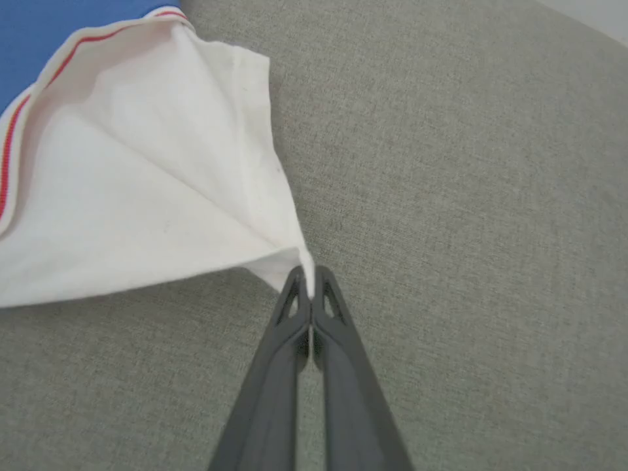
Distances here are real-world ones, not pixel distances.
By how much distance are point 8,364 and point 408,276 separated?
162mm

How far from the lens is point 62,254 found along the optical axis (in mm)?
120

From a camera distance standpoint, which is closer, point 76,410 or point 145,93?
point 76,410

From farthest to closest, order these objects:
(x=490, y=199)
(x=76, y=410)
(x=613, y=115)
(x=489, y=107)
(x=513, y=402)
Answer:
(x=613, y=115), (x=489, y=107), (x=490, y=199), (x=513, y=402), (x=76, y=410)

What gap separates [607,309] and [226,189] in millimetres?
198

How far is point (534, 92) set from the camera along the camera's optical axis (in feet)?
0.713

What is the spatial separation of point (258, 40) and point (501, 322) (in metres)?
0.194

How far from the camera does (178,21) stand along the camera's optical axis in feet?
0.525

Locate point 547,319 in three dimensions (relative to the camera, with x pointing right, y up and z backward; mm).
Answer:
(112, -40, -149)

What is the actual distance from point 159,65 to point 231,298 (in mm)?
115

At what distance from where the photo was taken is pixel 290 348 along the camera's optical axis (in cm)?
7.1

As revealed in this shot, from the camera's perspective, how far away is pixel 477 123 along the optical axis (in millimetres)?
191

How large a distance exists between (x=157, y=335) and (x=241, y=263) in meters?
0.044

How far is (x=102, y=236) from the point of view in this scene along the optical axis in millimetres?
124

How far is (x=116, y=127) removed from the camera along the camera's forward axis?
14.2 centimetres

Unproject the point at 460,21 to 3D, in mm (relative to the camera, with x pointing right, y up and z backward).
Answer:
(106, 155, -239)

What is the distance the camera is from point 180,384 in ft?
0.387

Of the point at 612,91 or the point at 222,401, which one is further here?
the point at 612,91

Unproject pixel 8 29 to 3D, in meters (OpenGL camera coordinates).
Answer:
(-0.150, 0.102, -0.156)

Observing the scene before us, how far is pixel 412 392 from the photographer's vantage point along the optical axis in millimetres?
127

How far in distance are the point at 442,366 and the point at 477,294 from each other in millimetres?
39

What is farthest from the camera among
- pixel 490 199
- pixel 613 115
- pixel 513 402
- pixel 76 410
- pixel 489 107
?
pixel 613 115

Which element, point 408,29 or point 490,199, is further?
point 408,29
